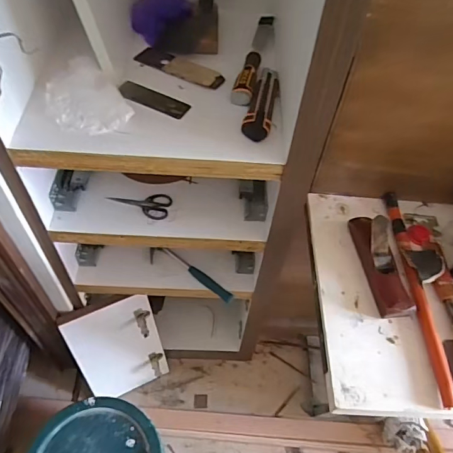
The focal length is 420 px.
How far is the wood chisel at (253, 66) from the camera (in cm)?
78.7
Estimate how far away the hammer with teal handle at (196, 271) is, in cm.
101.1
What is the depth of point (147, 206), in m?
0.855
